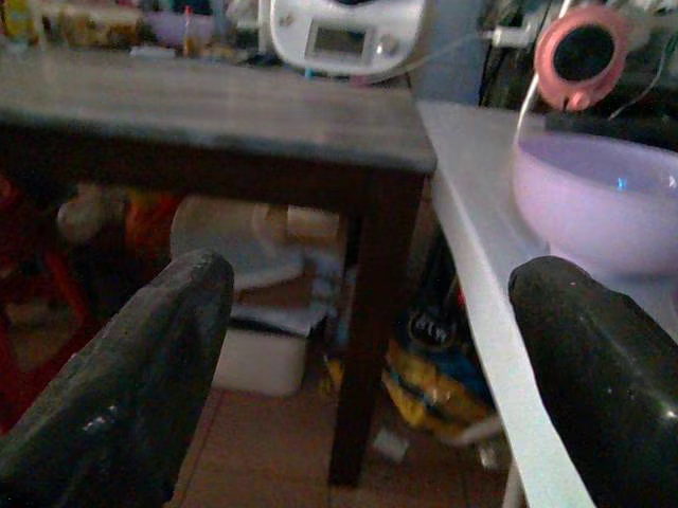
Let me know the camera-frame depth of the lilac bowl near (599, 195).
around 226mm
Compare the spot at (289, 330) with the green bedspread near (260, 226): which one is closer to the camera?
not visible
